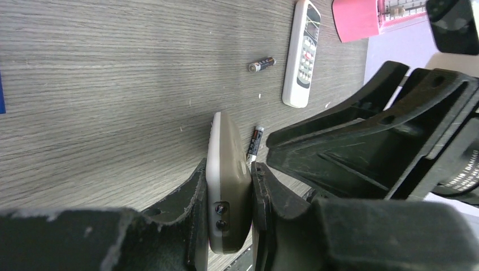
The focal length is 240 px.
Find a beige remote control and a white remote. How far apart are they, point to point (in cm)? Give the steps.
Beige remote control: pixel (226, 152), depth ≈ 11.9 cm
White remote: pixel (302, 53), depth ≈ 31.2 cm
Difference across the image ≈ 14.3 cm
Depth difference = 31.2 - 11.9 = 19.3 cm
Straight-line distance = sqrt(difference across the image^2 + depth difference^2) = sqrt(14.3^2 + 19.3^2) = 24.0 cm
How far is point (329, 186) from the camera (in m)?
0.17
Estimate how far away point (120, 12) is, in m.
0.15
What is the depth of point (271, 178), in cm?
11.3
